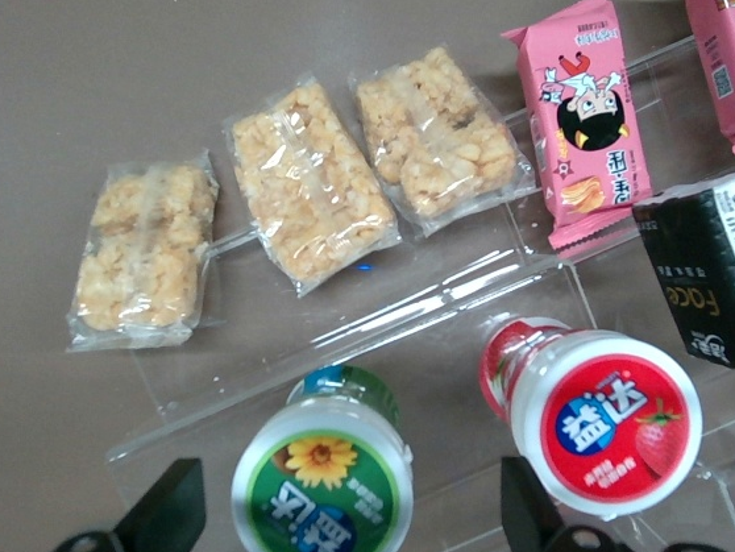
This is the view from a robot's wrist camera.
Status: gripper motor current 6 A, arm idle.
Operator: How far from the red-lidded jar located at (606, 427) is the green gum located at (323, 492)?
Robot: 8.6 cm
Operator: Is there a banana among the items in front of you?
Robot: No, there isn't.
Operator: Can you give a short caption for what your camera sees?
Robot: Wrapped snacks and two bright plastic tubs sit on and around clear trays on a grey-brown surface.
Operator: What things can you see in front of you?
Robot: Wrapped puffed-grain snacks, pink packets, a black box, two plastic tubs, clear plastic trays and gripper fingers.
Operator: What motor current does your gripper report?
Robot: 6 A
Operator: Point (696, 153) or the green gum located at (323, 492), which one's closer?
Robot: the green gum located at (323, 492)
